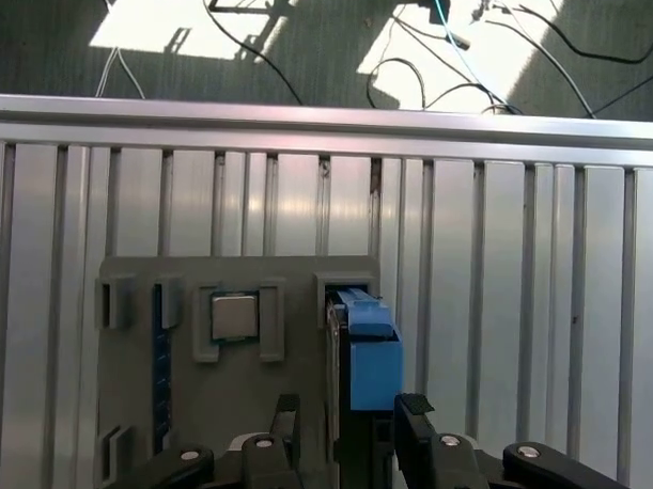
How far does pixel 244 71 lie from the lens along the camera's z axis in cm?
116.6

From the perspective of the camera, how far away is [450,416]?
12.65 inches

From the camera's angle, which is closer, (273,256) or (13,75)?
(273,256)

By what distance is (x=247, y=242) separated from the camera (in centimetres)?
32.0

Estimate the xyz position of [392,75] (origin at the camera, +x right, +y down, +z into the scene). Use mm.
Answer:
(184, -471, 1183)

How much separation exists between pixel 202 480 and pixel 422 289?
0.25 metres

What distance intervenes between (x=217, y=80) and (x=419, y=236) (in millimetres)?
1019

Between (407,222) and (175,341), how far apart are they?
0.636 ft

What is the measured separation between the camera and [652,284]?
0.33 metres

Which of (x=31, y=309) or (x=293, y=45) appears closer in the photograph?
(x=31, y=309)

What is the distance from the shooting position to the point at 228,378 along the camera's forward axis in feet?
1.01

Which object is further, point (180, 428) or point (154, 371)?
point (180, 428)

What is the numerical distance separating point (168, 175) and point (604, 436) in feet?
1.29

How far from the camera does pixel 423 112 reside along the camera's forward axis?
0.33 meters

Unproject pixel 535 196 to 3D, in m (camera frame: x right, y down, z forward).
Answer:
(0.163, -0.037, 0.330)

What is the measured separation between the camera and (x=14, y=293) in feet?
1.03

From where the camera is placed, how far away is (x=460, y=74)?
1.19m

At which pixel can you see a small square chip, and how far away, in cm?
(233, 315), 30.0 cm
